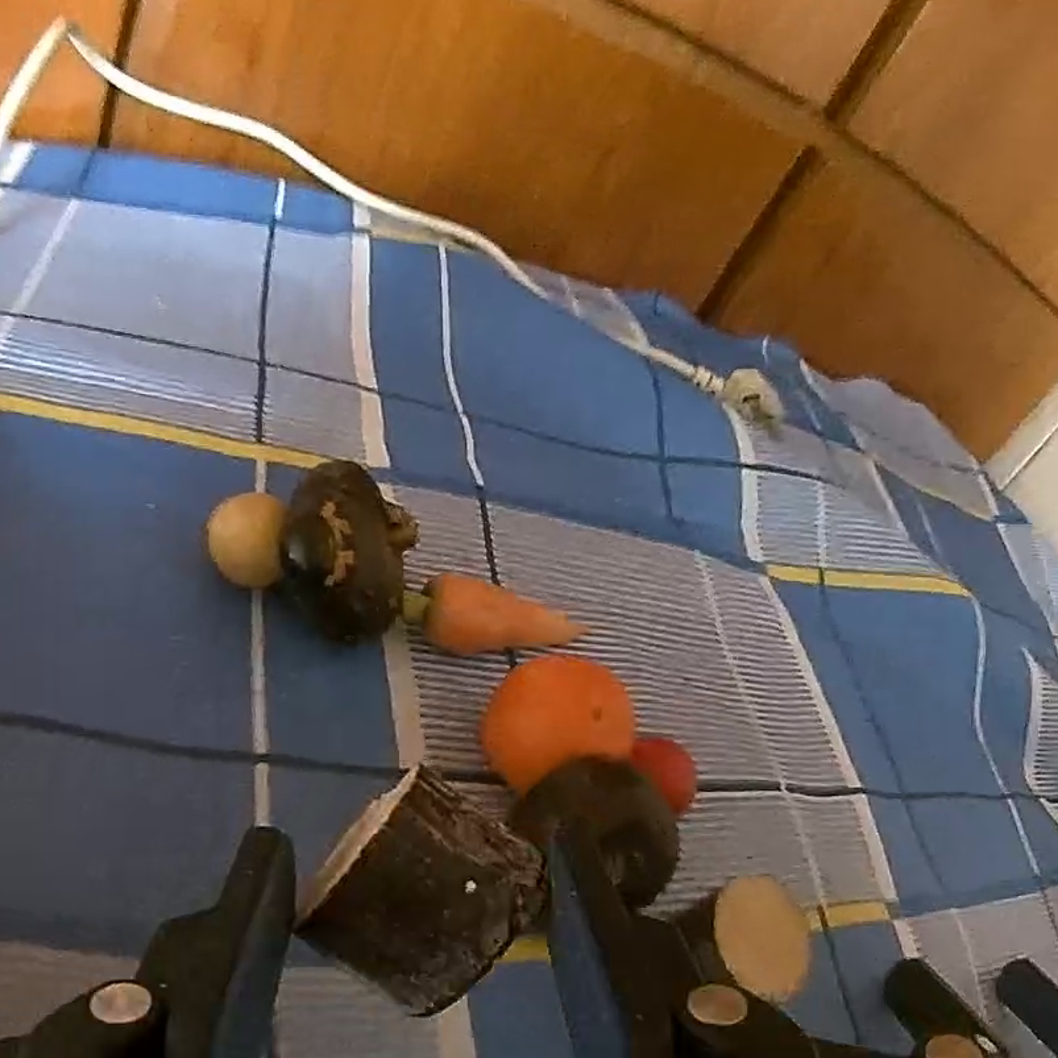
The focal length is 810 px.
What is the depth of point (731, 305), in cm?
48.8
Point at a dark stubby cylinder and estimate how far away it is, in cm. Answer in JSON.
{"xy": [427, 904], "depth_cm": 10.5}
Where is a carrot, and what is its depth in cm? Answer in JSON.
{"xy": [501, 614], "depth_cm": 22.9}
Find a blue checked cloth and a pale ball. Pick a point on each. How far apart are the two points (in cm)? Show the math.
Blue checked cloth: pixel (102, 638), depth: about 19.1 cm
Pale ball: pixel (245, 535), depth: about 20.7 cm
Gap across the image: about 4.3 cm
Depth gap = 20.7 - 19.1 = 1.6 cm
Distance = sqrt(gap across the image^2 + depth gap^2) = sqrt(4.3^2 + 1.6^2) = 4.6 cm
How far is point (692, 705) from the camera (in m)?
0.258
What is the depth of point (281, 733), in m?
0.196
